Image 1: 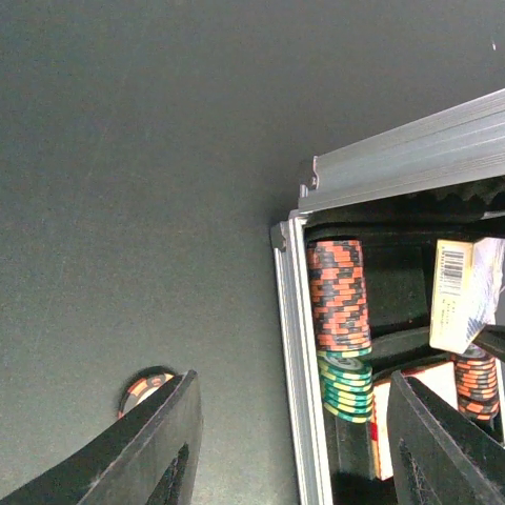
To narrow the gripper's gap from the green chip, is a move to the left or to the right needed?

right

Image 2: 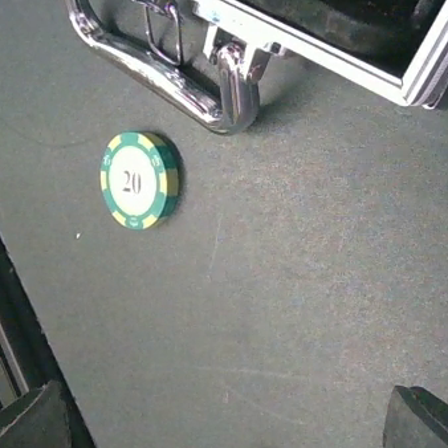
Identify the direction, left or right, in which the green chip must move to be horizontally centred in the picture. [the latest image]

right

